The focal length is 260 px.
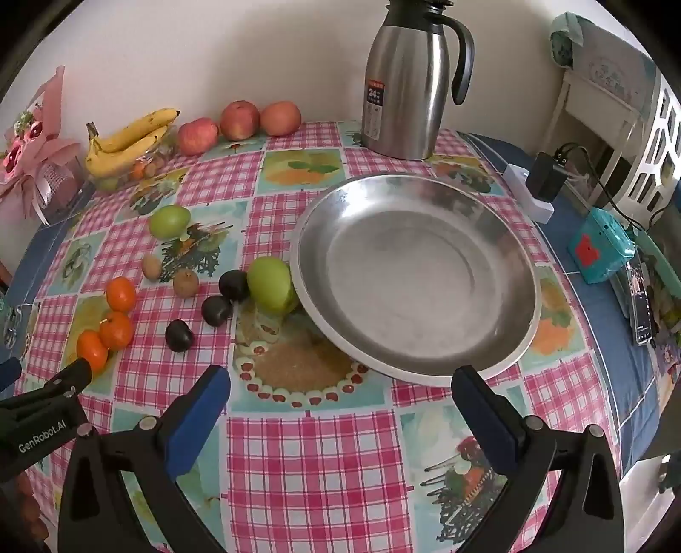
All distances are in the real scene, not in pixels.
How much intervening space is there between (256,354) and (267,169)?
0.849ft

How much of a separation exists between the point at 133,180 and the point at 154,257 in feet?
0.90

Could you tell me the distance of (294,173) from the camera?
1.048 ft

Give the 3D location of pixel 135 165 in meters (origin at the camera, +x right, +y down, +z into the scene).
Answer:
(-0.363, -0.225, 0.315)

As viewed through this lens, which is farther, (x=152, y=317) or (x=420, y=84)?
(x=420, y=84)

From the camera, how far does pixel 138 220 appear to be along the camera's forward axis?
0.919ft

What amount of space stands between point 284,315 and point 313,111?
1.397 ft

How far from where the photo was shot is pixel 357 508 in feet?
0.42

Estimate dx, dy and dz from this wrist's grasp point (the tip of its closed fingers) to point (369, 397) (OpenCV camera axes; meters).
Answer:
(0.021, 0.039, 0.048)

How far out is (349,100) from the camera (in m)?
0.41

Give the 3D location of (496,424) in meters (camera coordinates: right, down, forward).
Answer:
(0.047, 0.040, 0.061)

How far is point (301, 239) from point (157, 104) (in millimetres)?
483

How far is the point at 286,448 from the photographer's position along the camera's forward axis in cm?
15.4

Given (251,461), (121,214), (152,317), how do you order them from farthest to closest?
(121,214) → (152,317) → (251,461)

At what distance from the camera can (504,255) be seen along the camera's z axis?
0.24 meters

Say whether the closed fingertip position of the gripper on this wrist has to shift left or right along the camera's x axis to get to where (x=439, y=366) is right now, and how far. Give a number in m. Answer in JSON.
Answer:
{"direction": "right", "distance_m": 0.075}

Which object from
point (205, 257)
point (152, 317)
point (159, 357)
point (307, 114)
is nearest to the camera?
point (159, 357)

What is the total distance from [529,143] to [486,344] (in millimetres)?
624

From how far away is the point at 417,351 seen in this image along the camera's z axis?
7.72 inches

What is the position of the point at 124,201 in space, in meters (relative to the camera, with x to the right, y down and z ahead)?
(-0.364, -0.154, 0.308)

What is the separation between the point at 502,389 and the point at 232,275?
24.7 centimetres

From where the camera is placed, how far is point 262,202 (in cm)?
29.1

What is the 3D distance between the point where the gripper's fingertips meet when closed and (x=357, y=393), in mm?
62

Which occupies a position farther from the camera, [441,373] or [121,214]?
[121,214]

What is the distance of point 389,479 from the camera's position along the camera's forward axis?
14.1 centimetres

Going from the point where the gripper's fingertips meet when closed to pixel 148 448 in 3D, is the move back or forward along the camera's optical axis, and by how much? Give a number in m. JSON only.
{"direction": "back", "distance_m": 0.081}
